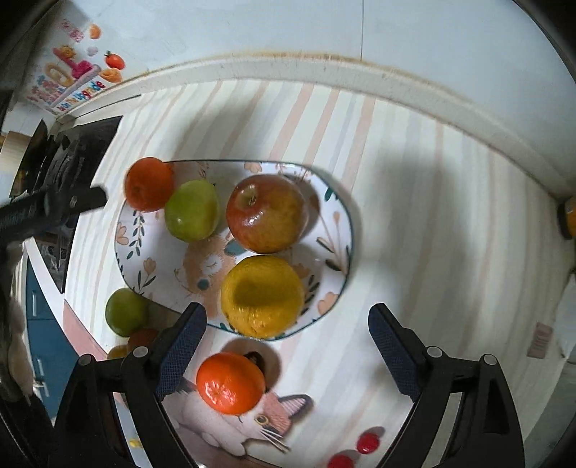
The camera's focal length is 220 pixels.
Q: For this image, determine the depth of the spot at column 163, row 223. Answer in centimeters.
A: 23.3 cm
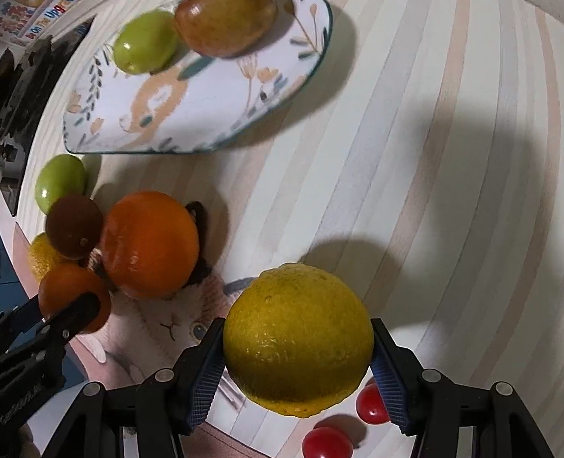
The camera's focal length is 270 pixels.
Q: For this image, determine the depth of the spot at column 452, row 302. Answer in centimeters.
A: 11.8 cm
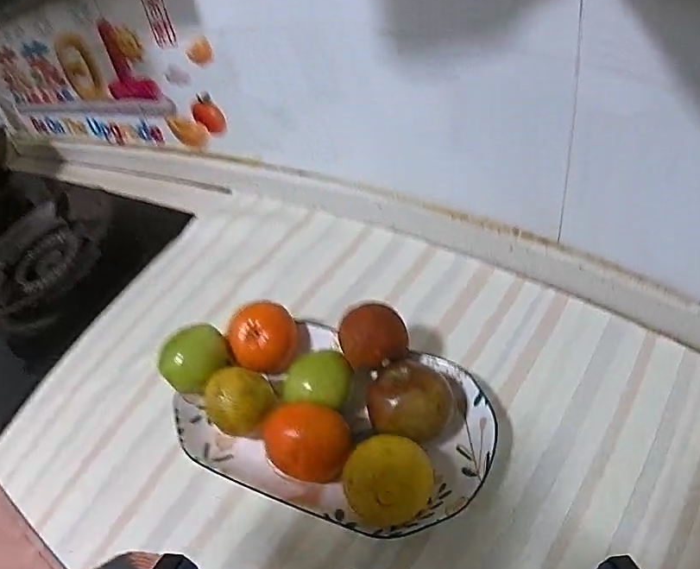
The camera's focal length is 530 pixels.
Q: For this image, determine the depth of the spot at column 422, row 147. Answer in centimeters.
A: 49.6 cm
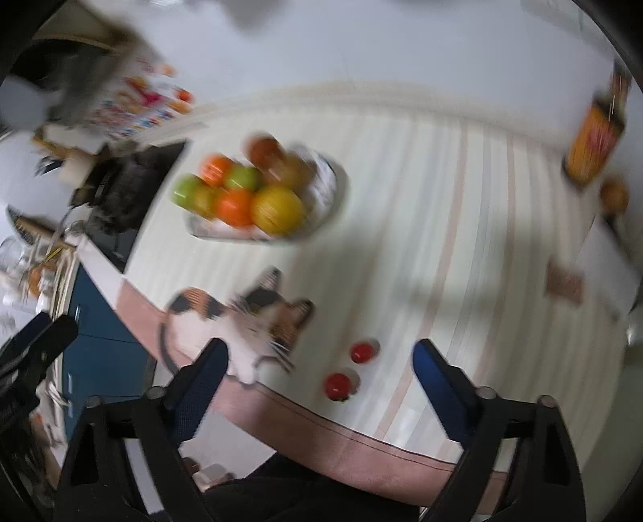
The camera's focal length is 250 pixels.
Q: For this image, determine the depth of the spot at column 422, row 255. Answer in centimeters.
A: 28.0 cm
